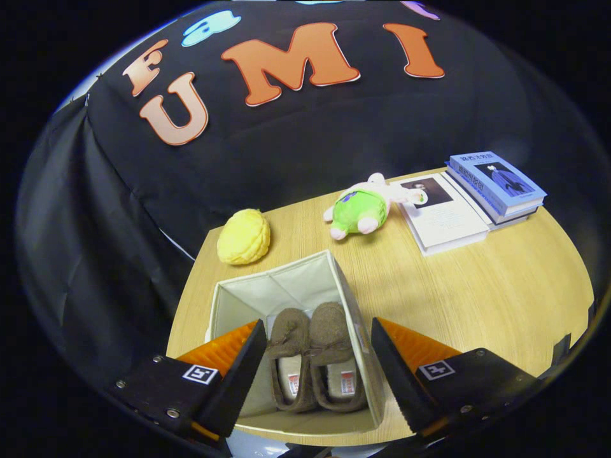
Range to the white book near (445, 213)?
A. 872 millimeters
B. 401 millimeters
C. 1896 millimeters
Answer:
B. 401 millimeters
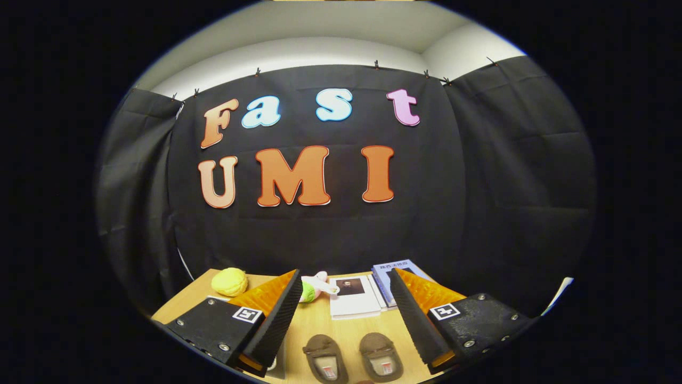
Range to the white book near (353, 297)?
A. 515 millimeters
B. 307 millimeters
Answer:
A. 515 millimeters
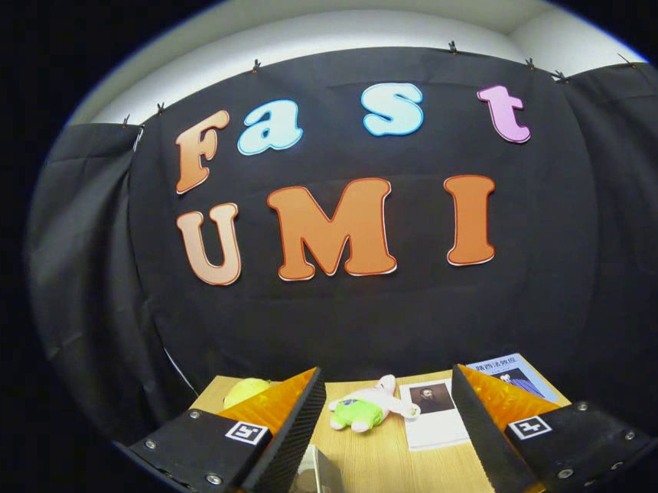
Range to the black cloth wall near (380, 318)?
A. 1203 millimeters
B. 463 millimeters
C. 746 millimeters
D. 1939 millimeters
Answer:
C. 746 millimeters
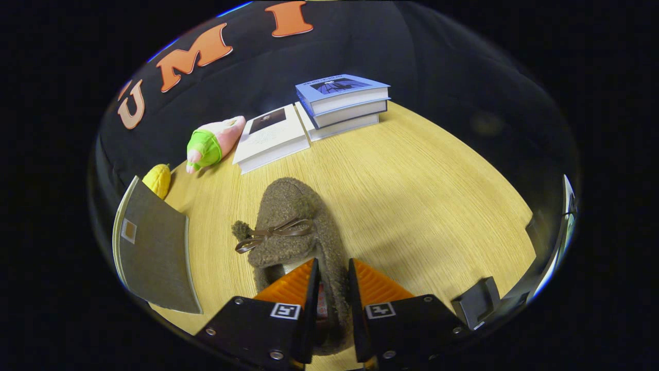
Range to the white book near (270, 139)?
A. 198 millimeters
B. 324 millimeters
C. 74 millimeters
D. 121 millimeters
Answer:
B. 324 millimeters
